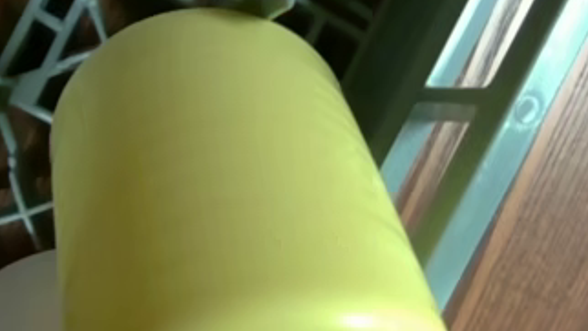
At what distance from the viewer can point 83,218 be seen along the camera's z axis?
97mm

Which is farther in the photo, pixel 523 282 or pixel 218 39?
pixel 523 282

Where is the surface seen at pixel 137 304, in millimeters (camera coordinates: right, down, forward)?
(-22, 19, 80)

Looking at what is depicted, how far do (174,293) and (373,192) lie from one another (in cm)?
3.9

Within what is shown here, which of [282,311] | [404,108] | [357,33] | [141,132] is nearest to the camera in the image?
[282,311]

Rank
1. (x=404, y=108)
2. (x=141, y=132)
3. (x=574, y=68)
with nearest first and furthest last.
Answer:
(x=141, y=132)
(x=404, y=108)
(x=574, y=68)

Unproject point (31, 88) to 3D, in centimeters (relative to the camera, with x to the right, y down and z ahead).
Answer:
(-8.4, -2.5, 18.3)

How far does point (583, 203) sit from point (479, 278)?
56 millimetres

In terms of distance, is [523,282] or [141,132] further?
[523,282]

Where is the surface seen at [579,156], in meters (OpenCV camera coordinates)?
(0.120, -0.004, 0.258)

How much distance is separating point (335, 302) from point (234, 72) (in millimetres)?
49

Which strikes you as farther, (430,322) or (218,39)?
(218,39)

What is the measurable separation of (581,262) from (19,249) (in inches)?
9.03

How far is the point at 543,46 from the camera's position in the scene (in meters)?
0.13

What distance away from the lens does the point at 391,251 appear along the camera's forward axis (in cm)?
9.1

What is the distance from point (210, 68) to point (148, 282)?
0.142 ft

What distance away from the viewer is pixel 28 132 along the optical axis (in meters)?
0.19

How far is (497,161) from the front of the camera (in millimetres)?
130

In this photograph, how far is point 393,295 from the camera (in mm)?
84

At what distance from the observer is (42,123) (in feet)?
0.63

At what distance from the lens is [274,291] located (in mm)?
78

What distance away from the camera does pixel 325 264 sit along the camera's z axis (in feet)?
0.27
